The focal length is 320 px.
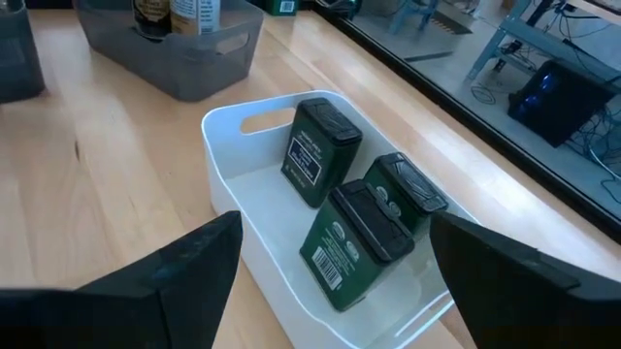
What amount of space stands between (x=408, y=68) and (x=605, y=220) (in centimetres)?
34.5

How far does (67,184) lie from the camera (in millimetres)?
253

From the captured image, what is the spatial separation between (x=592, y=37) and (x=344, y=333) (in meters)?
3.502

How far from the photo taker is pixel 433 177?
14.82 inches

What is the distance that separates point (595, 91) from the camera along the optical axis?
2.100 meters

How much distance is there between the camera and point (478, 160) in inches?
16.84

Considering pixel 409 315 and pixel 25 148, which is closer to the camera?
pixel 409 315

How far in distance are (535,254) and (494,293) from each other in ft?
0.045

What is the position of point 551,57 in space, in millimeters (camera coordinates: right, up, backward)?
(1884, 916, -2433)

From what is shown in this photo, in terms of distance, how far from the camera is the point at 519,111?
252.0 cm

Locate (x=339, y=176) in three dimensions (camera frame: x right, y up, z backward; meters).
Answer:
(0.025, -0.001, -0.268)

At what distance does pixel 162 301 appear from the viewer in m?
0.056

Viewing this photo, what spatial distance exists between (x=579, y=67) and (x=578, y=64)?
0.139 feet

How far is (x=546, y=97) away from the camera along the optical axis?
2.333 metres

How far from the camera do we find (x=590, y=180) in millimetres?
2174

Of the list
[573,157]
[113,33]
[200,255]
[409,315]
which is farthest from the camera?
[573,157]

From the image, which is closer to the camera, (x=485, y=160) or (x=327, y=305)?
(x=327, y=305)
